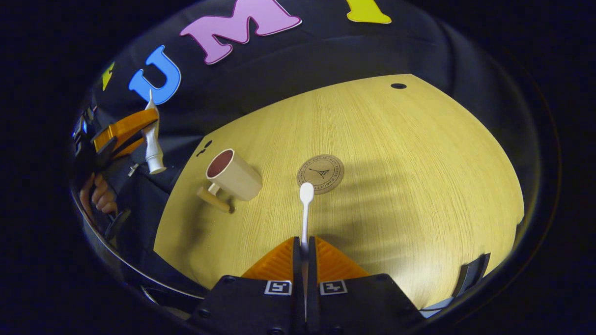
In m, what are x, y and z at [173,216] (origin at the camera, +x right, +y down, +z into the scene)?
(-0.472, 0.208, 0.432)

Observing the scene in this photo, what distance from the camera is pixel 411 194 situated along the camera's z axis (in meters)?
0.18

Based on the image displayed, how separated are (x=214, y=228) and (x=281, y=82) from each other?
58.7 cm

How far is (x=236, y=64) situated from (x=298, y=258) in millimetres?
633

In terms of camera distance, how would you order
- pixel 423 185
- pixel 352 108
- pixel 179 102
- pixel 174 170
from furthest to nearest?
pixel 174 170, pixel 179 102, pixel 352 108, pixel 423 185

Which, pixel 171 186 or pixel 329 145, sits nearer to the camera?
pixel 329 145

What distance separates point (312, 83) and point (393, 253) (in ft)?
2.06

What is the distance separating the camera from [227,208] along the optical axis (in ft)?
0.96

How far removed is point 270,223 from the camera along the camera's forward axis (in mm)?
262

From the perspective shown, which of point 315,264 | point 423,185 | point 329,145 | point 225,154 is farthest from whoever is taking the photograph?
point 329,145

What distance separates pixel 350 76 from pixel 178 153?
0.99 m

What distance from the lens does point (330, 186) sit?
261 millimetres

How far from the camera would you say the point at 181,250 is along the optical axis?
1.012 ft

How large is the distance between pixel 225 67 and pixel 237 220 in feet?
1.89

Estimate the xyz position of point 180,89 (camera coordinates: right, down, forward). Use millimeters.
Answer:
(-497, -381, 450)

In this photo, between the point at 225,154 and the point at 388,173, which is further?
the point at 225,154

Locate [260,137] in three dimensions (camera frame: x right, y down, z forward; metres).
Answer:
(-0.116, -0.107, 0.474)

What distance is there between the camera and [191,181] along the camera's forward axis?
1.649ft

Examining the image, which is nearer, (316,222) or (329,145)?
(316,222)

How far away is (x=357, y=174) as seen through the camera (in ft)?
0.83

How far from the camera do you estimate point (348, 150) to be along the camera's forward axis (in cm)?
29.6

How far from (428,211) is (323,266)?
17.8 cm

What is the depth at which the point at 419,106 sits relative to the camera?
28.4 centimetres
